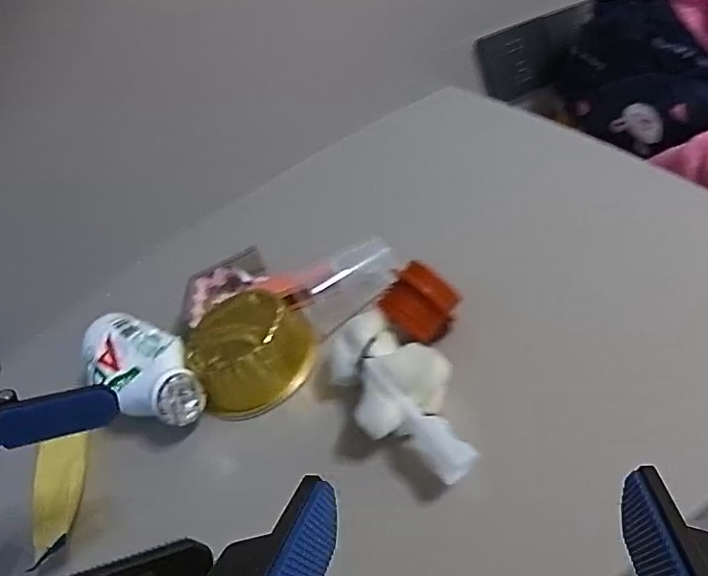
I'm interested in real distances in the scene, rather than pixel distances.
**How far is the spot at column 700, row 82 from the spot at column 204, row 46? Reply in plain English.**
The estimated distance from the spot at column 204, row 46 to the spot at column 700, row 82 is 18.0 inches.

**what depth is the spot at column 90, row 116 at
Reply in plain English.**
The spot at column 90, row 116 appears at a camera distance of 19.7 inches.

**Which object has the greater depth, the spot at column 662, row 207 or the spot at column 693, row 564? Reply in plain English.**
Given the spot at column 662, row 207 and the spot at column 693, row 564, the farther one from the lens is the spot at column 662, row 207.

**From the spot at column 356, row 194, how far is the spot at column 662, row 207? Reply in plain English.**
The direct distance between the spot at column 356, row 194 and the spot at column 662, row 207 works out to 9.9 inches.

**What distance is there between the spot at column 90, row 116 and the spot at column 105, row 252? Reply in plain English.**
The vector from the spot at column 90, row 116 to the spot at column 105, row 252 has a length of 5.5 inches.

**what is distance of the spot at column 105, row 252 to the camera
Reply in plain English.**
The spot at column 105, row 252 lies at roughly 22.3 inches from the camera.

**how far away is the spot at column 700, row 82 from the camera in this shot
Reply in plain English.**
Along the camera's viewing axis, the spot at column 700, row 82 is 17.6 inches out.

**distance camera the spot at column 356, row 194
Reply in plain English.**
The spot at column 356, row 194 appears at a camera distance of 19.4 inches.

